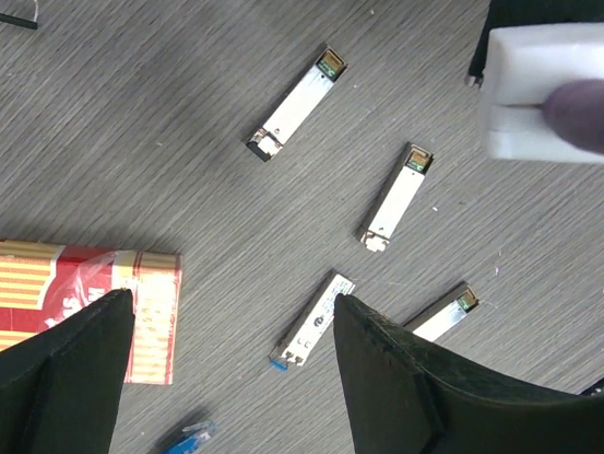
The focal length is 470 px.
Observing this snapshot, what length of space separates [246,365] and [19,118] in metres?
0.173

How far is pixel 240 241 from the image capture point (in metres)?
0.241

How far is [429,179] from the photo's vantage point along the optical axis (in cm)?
25.4

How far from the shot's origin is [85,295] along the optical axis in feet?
0.688

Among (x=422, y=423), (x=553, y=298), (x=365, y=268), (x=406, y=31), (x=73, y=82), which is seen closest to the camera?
(x=422, y=423)

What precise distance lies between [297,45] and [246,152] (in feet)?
0.176

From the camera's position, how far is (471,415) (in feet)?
0.206

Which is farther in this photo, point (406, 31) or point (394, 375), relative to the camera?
point (406, 31)

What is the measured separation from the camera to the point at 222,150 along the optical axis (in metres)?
0.225

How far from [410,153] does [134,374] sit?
17.6 centimetres

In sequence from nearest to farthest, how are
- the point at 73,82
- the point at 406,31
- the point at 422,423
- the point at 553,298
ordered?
the point at 422,423
the point at 73,82
the point at 406,31
the point at 553,298

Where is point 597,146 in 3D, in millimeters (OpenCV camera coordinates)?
(31, -8, 54)

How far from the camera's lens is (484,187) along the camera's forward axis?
0.262 metres

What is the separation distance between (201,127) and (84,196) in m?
0.065

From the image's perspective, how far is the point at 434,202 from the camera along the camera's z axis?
0.850 feet

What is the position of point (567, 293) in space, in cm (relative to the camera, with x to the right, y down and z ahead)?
(15.4, 3.9, 29.7)

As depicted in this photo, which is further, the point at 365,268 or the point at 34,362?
the point at 365,268

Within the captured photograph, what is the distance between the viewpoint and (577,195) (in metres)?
0.277

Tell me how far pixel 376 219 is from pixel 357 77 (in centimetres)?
6.9

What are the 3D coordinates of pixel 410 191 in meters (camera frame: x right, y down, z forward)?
(0.053, -0.017, 0.245)

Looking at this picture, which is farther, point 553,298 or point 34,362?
point 553,298

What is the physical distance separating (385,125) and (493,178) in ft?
0.222

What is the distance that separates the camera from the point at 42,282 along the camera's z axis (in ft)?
0.665
